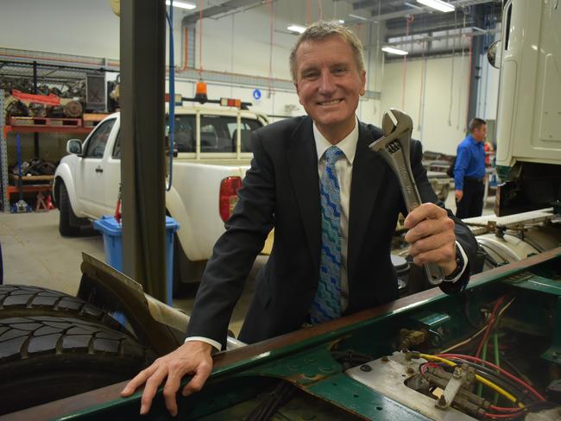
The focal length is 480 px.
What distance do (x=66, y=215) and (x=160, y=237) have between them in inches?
194

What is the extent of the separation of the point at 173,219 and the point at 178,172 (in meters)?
0.57

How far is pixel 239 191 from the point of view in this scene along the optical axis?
5.59ft

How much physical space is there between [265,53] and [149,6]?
1314cm

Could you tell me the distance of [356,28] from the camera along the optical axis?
16.6m

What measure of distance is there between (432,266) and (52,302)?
4.24 ft

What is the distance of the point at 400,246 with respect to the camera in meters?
5.75

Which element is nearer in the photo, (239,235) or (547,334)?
(239,235)

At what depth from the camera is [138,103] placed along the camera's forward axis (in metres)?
2.64

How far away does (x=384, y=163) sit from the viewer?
5.46 ft

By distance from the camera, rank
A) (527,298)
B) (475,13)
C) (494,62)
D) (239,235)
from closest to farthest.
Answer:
(239,235), (527,298), (494,62), (475,13)

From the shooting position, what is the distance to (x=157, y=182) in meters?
2.78

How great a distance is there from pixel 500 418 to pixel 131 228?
7.01 feet

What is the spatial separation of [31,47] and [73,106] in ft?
8.47

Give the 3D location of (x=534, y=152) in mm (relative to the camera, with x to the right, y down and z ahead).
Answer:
(1614, -370, 3031)

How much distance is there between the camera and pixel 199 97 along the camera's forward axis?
20.4ft

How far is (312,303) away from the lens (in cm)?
178

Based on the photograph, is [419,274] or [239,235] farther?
[419,274]

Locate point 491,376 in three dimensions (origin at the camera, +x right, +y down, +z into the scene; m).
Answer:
(0.64, 0.50, 1.44)

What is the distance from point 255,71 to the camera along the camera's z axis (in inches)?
583

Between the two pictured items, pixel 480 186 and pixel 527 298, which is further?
pixel 480 186

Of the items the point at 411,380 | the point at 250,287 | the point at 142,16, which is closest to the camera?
the point at 411,380

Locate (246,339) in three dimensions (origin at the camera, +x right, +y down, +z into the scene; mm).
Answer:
(-140, 529, 1957)
